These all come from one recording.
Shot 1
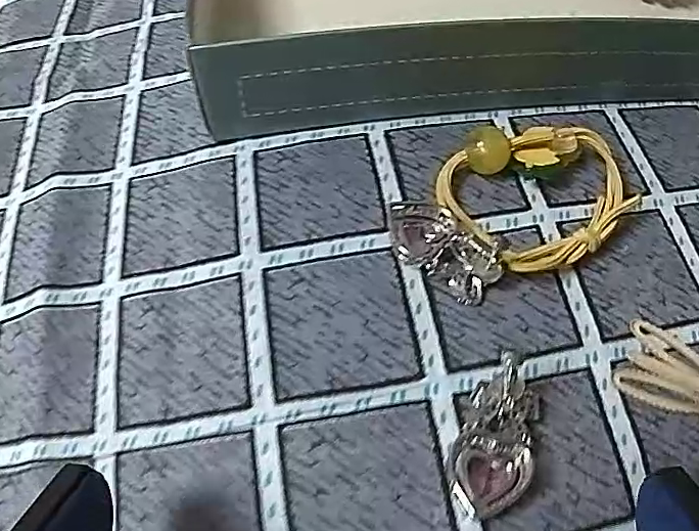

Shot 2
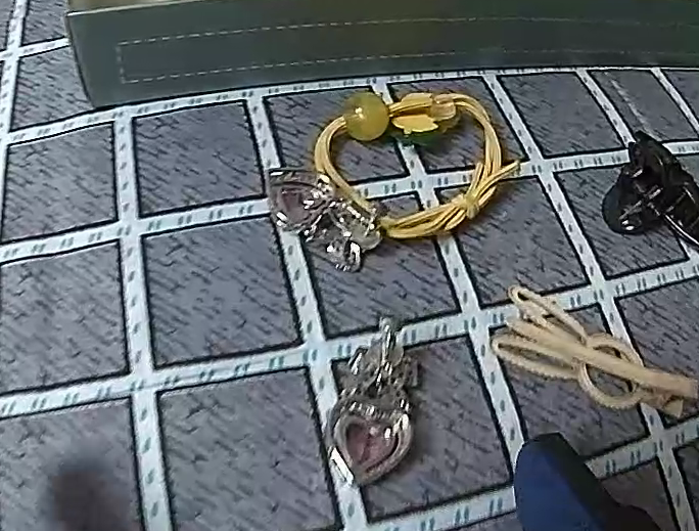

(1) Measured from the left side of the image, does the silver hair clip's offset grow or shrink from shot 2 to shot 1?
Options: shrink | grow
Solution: grow
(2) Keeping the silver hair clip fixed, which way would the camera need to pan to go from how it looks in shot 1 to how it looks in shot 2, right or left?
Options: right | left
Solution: right
